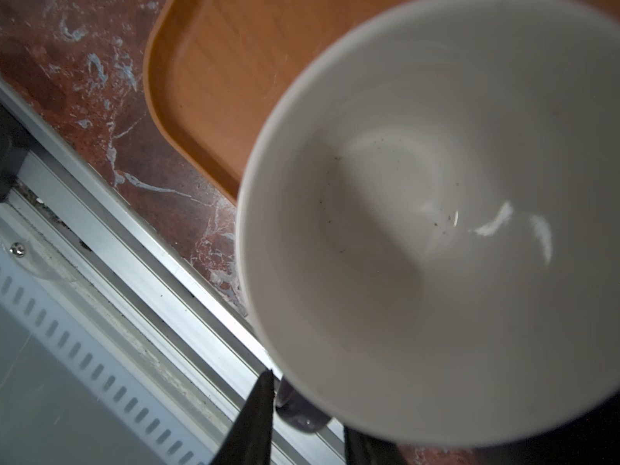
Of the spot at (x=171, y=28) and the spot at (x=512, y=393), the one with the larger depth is the spot at (x=171, y=28).
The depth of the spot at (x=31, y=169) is 17 centimetres.
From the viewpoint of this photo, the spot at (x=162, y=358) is 18 centimetres away.
